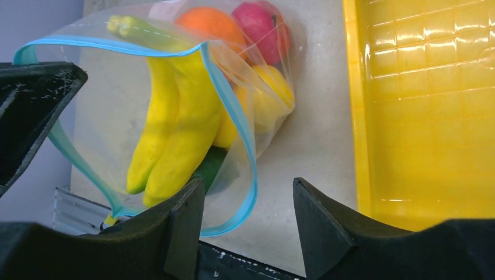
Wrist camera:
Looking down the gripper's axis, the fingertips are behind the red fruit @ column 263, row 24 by 19.3 centimeters.
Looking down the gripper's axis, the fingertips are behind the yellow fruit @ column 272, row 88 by 12.6 centimeters.
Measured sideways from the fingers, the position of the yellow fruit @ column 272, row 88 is 2.2 centimeters to the right.
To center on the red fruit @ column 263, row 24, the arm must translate right.
